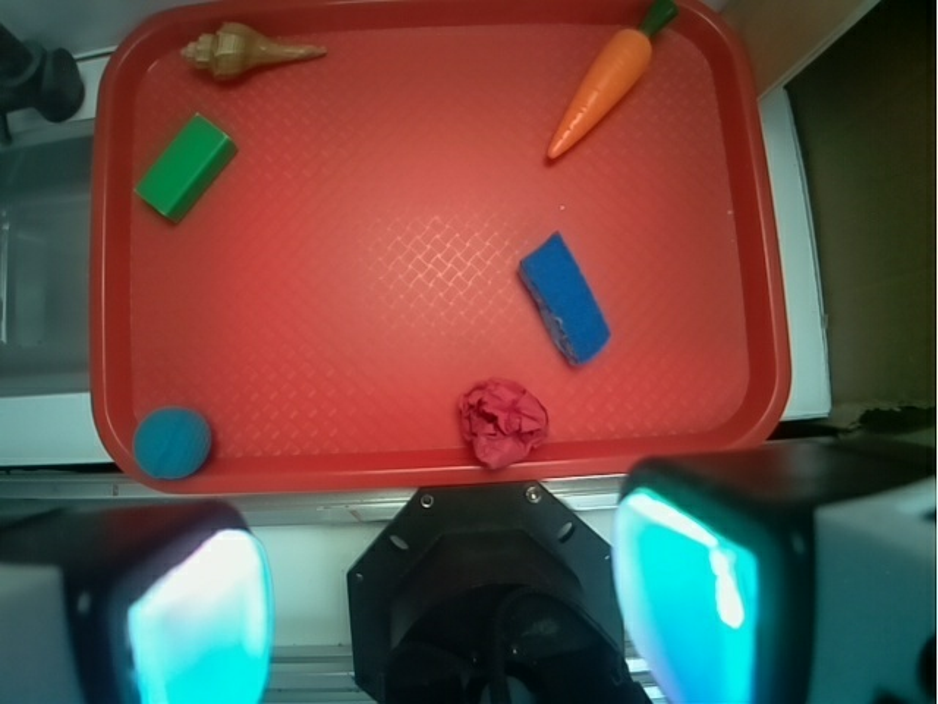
How wide do my fingers need to spread to hold the crumpled red cloth?
Answer: 47 millimetres.
What's the span of the sponge along its longest direction?
Answer: 72 millimetres.
Planning a pinch grasp on the sponge: how wide is it?
Answer: 32 millimetres.
Let me know the depth of the crumpled red cloth.
Answer: 261 millimetres.
How far away does the sponge sit from the point where this was shot?
Answer: 281 millimetres.
